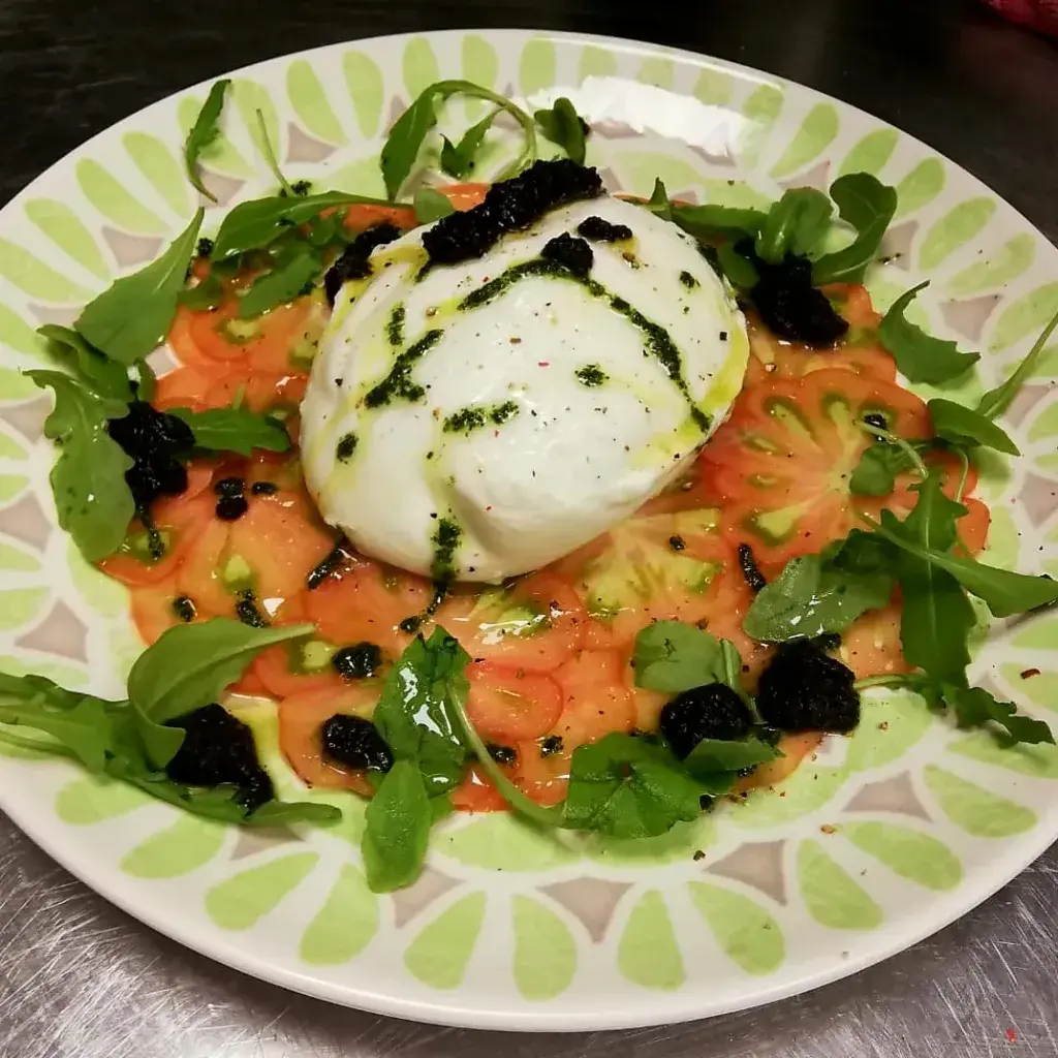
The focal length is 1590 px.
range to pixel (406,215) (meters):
0.449
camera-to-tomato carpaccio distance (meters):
0.379
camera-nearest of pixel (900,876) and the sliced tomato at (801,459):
pixel (900,876)
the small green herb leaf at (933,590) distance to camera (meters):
0.361
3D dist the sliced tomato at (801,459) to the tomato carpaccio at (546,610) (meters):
0.081
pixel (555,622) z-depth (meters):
0.377
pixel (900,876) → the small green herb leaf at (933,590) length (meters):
0.068
